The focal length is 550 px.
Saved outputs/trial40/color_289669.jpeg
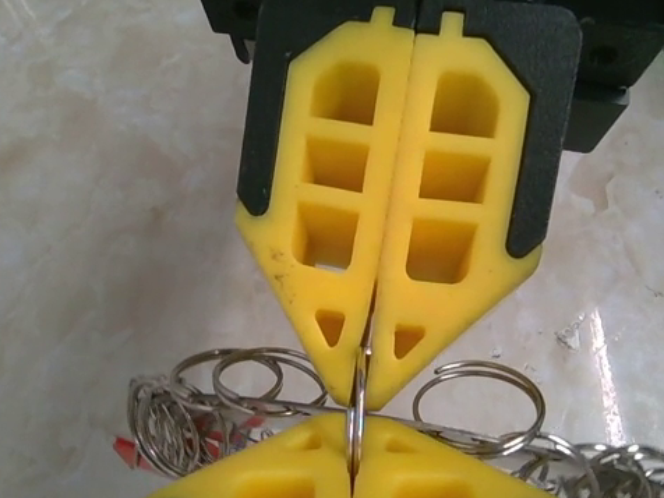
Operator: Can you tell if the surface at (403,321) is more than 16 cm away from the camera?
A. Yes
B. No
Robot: B
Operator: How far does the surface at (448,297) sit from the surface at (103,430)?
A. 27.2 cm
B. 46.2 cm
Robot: A
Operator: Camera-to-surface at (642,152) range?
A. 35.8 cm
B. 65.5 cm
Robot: A
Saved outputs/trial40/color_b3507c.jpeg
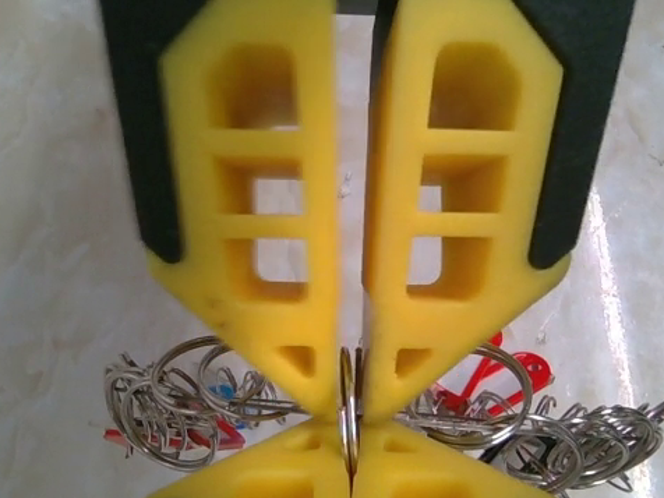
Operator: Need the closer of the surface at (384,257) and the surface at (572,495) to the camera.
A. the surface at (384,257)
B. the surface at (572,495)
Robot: A
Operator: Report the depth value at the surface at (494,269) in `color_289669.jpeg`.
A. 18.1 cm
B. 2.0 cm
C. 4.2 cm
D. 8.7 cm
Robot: D
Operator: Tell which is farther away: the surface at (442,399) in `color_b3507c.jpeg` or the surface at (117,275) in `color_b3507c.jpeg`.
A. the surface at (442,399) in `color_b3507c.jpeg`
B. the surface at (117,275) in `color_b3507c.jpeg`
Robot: B
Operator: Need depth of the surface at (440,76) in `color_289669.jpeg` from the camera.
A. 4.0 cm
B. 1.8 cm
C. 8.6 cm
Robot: C
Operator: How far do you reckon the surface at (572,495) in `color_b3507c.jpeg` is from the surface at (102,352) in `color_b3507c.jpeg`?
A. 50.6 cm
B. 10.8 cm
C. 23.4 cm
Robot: C
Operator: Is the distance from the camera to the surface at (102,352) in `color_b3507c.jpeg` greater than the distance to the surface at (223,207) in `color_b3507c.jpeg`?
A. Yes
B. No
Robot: A
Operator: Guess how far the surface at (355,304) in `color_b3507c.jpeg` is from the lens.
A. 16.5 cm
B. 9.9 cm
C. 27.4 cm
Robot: C
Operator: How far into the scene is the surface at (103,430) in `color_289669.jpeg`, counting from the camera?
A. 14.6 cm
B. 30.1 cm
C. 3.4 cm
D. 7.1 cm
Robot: B
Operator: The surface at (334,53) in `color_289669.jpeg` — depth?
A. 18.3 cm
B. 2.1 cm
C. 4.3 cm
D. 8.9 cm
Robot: D
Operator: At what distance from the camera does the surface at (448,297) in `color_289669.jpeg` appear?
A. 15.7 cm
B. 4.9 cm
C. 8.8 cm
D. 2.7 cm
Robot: C
